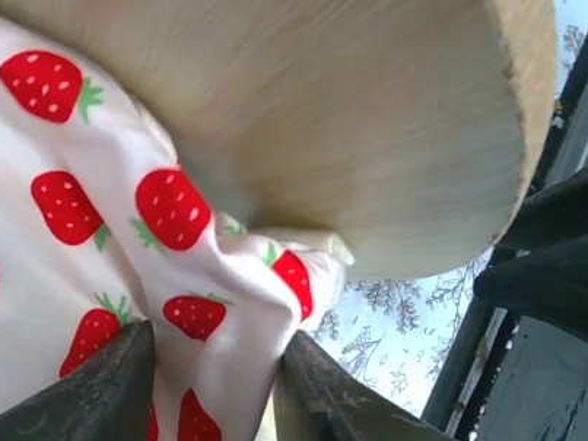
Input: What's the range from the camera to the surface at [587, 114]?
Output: Roughly 419mm from the viewpoint.
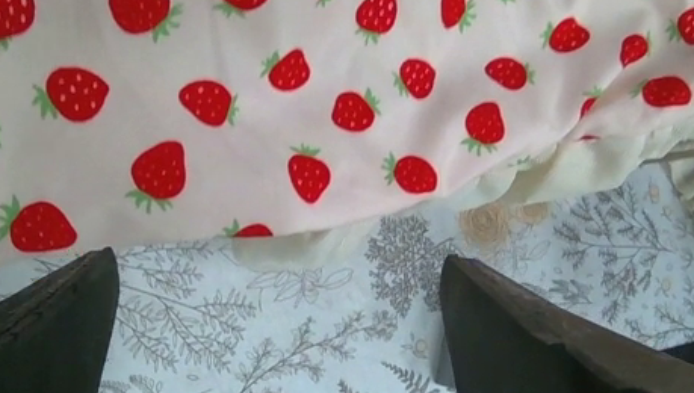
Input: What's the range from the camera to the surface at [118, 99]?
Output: Roughly 182mm from the viewpoint.
